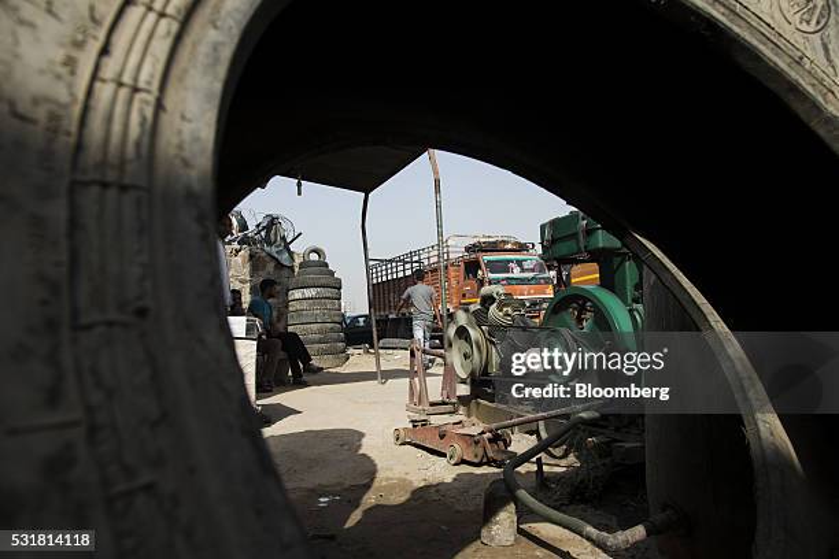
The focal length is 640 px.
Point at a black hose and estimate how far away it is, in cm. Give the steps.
Pixel: (572, 521)
Opposite edges: (516, 456), (645, 539)
Apparent size = sqrt((645 - 516)**2 + (539 - 456)**2) = 153 px
True size ~ 96.3 cm
Distance = focal length * true size / apparent size = 640 * 96.3 / 153 = 402.8 cm
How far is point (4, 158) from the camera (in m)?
2.114
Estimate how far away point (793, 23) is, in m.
2.751
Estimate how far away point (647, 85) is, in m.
3.343
